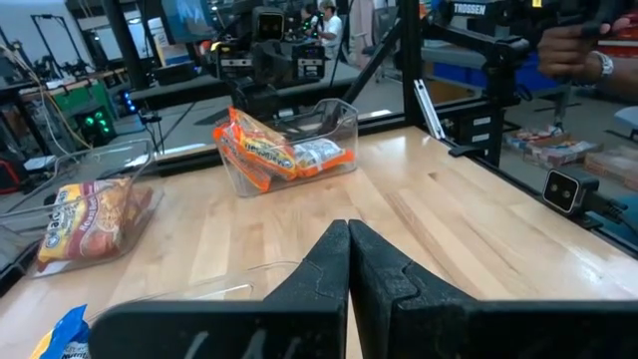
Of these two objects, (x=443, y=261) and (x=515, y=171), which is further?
(x=515, y=171)

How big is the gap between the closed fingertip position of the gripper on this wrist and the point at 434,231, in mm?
325

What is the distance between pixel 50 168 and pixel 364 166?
4.164 metres

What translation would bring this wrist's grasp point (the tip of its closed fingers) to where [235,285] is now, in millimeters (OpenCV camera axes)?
(-109, 100, 264)

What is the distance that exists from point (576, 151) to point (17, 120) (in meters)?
5.220

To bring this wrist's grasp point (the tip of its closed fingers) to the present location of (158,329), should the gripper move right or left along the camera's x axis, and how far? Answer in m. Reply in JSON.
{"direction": "left", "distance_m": 0.028}

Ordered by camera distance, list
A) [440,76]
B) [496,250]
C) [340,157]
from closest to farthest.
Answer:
[496,250] → [340,157] → [440,76]

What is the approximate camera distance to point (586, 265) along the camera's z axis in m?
0.319

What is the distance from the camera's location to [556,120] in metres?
2.382

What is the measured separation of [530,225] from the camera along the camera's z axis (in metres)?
0.386

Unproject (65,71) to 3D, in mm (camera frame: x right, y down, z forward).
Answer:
(-3283, -1428, 4091)

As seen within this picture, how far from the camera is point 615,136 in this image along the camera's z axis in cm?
217.4

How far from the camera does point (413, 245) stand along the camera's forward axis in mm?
387

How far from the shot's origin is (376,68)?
74.0 centimetres

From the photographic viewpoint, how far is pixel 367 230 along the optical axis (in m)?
0.096

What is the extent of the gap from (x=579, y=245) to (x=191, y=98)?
1.037 metres

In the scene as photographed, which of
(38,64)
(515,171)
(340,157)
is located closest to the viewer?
(340,157)

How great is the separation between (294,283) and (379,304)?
0.021 m

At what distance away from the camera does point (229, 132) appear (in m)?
0.550

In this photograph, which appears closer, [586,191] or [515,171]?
[586,191]

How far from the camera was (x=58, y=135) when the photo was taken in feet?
12.426

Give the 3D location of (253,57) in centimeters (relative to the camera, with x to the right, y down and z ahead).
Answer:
(-10.5, -19.4, 49.8)

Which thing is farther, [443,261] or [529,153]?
[529,153]

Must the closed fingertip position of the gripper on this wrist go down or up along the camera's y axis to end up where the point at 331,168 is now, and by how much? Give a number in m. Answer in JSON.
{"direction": "up", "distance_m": 0.046}

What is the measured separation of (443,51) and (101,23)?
4.443 meters

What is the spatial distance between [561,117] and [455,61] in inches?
36.47

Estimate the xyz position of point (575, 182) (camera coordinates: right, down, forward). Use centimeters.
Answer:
(29.3, 0.0, 36.8)
